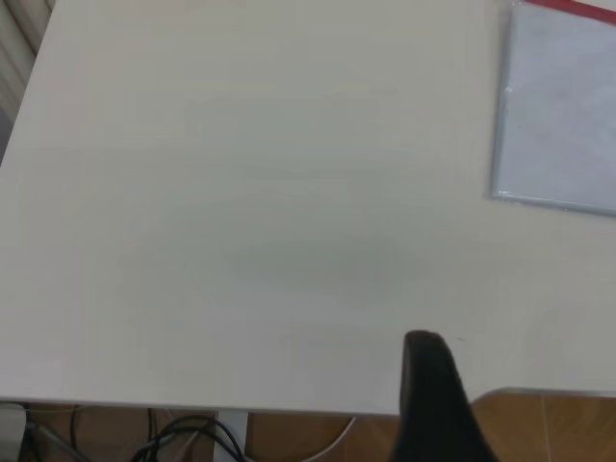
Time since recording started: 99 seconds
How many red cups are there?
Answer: There are no red cups in view.
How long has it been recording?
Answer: 99 seconds
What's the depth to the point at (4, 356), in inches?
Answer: 18.0 in
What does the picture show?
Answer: A mostly bare white tabletop seen from above, with a flat, pale, red-edged item at the upper right, dark cables below the table, and a dark gripper finger at the bottom.
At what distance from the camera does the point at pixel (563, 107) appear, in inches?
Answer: 22.1 in
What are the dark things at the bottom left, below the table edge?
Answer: Black cables
